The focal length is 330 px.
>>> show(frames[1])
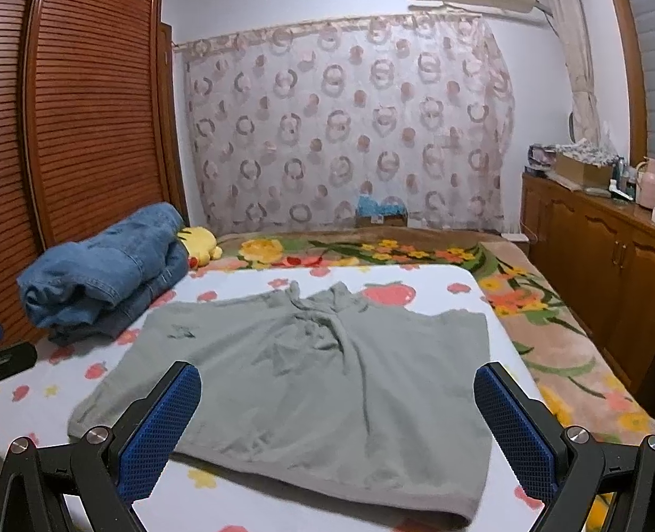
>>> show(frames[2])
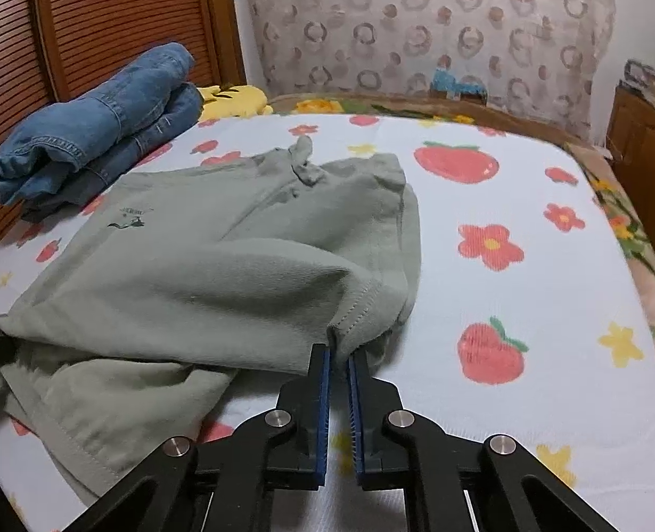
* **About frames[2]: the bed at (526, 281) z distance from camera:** 17.4 cm
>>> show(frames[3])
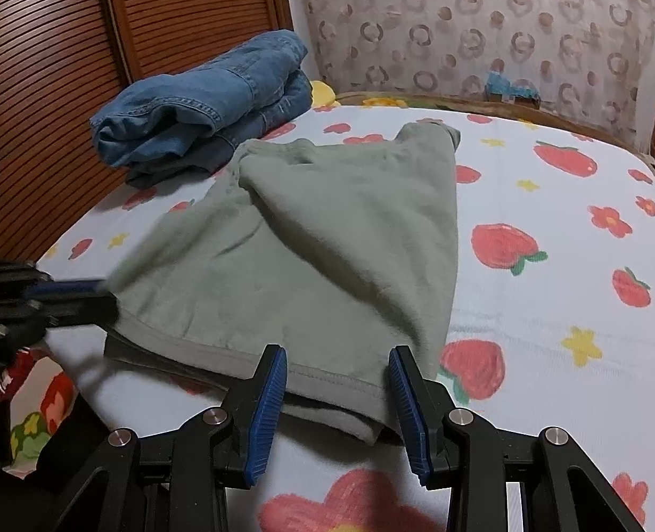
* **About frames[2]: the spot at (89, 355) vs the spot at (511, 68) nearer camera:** the spot at (89, 355)
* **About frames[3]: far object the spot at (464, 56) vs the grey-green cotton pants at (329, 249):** the spot at (464, 56)
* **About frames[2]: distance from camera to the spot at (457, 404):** 12.8 cm
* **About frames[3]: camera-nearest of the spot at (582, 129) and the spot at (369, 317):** the spot at (369, 317)
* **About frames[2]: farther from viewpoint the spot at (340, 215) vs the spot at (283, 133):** the spot at (283, 133)
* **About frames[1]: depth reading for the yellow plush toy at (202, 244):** 127.7 cm
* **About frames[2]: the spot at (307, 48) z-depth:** 177.6 cm
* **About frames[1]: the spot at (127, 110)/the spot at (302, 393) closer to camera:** the spot at (302, 393)
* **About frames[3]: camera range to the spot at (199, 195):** 32.8 cm
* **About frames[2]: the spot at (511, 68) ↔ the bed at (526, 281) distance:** 187.7 cm
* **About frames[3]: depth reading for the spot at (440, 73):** 169.9 cm
